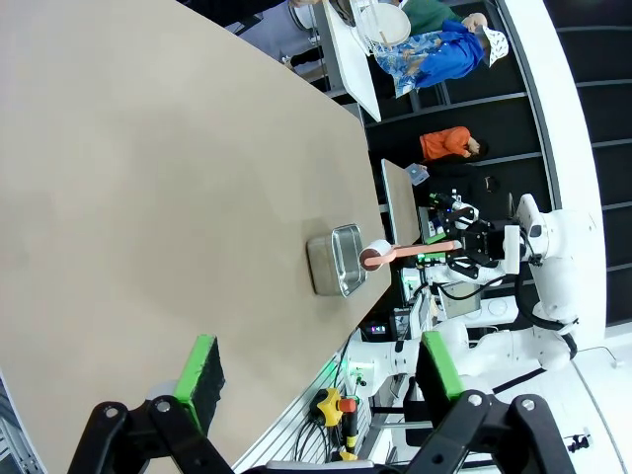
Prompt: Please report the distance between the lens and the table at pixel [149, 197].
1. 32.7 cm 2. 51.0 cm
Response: 1. 32.7 cm

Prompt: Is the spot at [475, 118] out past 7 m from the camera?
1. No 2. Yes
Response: 1. No

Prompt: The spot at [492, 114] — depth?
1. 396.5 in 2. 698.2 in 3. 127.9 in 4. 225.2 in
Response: 3. 127.9 in

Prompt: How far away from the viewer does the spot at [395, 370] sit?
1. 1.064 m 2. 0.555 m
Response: 1. 1.064 m

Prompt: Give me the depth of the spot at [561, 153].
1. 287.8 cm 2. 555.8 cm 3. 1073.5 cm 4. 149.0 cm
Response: 1. 287.8 cm

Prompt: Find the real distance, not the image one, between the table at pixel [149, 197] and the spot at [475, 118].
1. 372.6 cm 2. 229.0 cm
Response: 1. 372.6 cm

